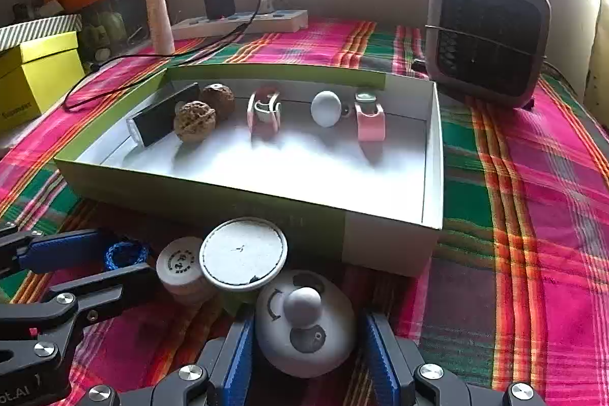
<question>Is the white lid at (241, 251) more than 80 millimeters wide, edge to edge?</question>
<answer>no</answer>
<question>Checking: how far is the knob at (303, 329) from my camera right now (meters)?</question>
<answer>roughly 0.106 meters</answer>
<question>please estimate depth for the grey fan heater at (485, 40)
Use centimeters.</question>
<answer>roughly 20.8 centimeters</answer>
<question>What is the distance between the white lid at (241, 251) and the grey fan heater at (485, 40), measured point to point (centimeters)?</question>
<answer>roughly 27.3 centimeters</answer>
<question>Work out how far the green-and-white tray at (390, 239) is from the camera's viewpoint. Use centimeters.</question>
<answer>roughly 12.1 centimeters</answer>
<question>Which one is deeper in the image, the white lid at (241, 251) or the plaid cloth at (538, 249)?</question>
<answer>the plaid cloth</answer>
